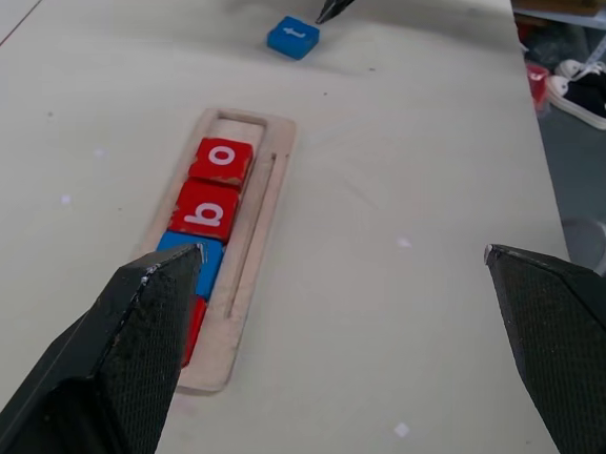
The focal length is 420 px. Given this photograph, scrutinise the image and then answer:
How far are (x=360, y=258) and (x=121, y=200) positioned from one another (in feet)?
0.419

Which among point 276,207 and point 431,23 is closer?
point 276,207

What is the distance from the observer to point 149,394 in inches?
2.75

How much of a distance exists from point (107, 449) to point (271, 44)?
285 mm

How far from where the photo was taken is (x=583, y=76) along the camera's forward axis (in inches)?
49.17

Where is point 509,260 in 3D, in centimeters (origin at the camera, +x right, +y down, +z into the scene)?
(4.5, 0.7, 8.9)

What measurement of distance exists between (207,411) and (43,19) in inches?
11.48

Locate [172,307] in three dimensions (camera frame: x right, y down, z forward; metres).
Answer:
(-0.026, 0.016, 0.081)

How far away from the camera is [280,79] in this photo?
0.910ft

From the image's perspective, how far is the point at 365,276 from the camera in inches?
8.03

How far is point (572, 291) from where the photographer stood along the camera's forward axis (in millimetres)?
68

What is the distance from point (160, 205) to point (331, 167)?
0.317ft

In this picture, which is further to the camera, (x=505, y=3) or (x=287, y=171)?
(x=505, y=3)

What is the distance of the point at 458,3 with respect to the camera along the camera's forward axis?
356 millimetres

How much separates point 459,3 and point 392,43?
0.097m

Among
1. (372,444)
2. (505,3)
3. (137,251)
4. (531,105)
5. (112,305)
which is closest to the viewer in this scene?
(112,305)

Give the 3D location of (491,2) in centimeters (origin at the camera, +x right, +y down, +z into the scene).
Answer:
(16.8, -20.0, 36.4)

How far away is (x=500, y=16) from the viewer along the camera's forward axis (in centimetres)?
35.3

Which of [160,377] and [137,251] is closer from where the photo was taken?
[160,377]

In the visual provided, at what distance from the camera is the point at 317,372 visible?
6.93 inches

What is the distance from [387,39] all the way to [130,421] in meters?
0.320

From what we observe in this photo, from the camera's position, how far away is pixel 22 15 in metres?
0.289

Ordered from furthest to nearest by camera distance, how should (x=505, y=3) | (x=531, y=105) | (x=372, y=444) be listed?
(x=505, y=3) > (x=531, y=105) > (x=372, y=444)
